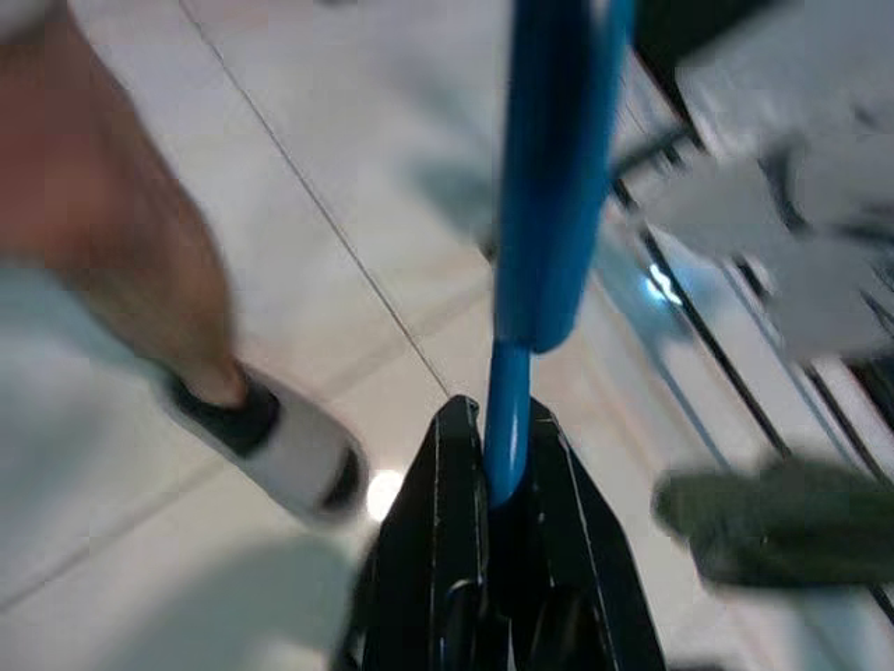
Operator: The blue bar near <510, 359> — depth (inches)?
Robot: Seen from the camera, the blue bar near <510, 359> lies at a depth of 3.5 inches.
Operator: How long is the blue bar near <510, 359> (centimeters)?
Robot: The true length of the blue bar near <510, 359>, not its pixel size, is 2.4 centimeters.
